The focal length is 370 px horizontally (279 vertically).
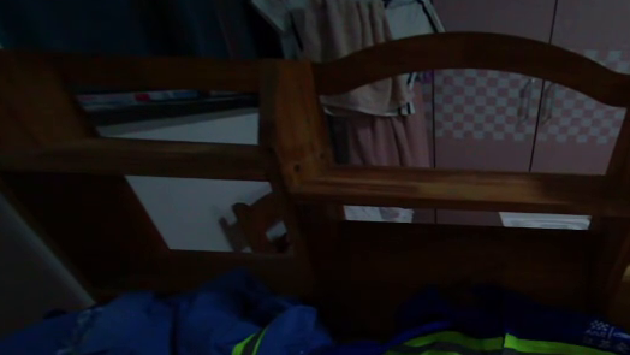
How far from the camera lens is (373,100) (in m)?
1.275

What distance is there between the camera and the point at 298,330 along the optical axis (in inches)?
15.84

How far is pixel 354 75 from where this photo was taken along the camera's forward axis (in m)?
0.472

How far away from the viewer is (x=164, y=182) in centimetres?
104.4

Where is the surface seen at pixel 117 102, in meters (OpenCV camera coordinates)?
(-0.368, -0.181, 1.081)

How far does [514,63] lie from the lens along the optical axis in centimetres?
39.8

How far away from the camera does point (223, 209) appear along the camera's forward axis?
109.1cm

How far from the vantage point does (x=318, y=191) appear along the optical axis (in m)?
0.420

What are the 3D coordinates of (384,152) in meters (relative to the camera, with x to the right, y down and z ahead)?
(0.233, -0.123, 1.397)

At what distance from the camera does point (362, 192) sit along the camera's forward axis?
40.4 cm

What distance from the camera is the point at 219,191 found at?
1063 mm
